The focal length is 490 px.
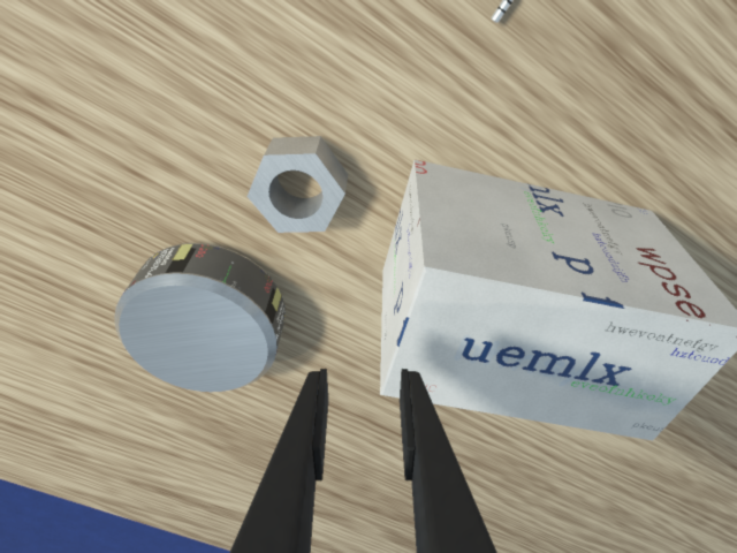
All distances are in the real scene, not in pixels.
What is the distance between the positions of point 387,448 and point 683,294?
243mm

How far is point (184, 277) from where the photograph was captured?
237 mm

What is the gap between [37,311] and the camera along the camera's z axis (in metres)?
0.298

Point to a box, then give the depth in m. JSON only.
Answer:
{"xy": [546, 305], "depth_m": 0.168}

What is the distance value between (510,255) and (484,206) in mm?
34

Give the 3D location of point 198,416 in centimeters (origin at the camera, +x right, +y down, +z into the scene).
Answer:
(-12.1, 10.0, 35.3)

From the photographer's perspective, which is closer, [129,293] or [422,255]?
[422,255]

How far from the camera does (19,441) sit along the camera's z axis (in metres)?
0.380

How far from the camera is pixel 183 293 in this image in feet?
0.784

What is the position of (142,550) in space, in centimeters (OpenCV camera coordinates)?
(-106.8, 129.0, 233.4)

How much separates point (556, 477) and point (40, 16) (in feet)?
1.383

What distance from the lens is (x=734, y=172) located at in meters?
0.229

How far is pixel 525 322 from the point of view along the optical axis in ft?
0.568

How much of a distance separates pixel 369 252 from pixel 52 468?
13.21 inches

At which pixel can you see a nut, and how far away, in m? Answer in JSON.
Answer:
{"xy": [289, 205], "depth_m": 0.236}

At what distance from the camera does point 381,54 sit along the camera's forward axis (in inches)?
8.03

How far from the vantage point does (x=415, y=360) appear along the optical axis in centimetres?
18.6

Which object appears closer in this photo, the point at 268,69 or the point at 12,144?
the point at 268,69

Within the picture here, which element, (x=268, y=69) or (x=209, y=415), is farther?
(x=209, y=415)

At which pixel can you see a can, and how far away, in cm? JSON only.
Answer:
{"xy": [202, 318], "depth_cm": 24.8}
